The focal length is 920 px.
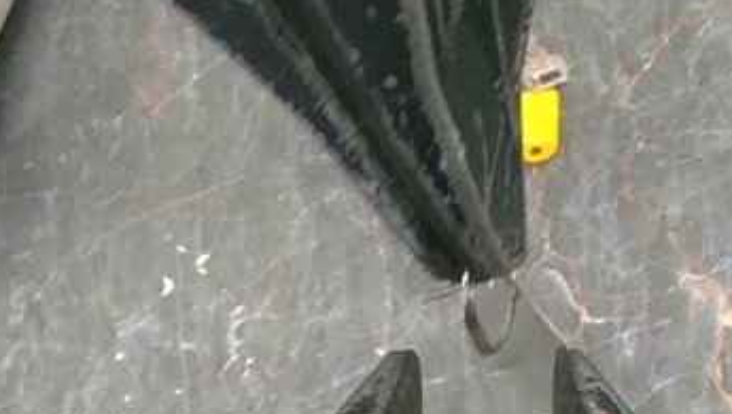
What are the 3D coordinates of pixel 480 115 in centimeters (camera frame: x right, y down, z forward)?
(1.6, -1.2, 12.3)

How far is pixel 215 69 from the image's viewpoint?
58.8 cm

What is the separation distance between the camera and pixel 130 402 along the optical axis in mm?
509

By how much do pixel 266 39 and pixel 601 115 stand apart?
381 millimetres

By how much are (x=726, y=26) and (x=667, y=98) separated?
4.9 cm

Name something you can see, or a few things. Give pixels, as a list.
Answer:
- keyring (493, 315)

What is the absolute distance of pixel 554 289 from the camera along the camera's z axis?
43.1cm

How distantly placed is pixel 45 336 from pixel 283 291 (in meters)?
0.154

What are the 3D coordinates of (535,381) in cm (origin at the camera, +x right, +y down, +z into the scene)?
(7.9, 8.1, 41.6)

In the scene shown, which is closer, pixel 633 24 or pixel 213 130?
pixel 633 24

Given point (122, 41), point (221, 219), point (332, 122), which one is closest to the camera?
point (332, 122)

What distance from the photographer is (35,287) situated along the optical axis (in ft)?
1.880

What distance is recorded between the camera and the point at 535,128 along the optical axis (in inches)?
18.51

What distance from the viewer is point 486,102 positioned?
0.125 metres

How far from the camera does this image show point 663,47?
1.512 feet

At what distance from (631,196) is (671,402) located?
0.103m

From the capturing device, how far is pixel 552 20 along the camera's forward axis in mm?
499

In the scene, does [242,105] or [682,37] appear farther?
[242,105]
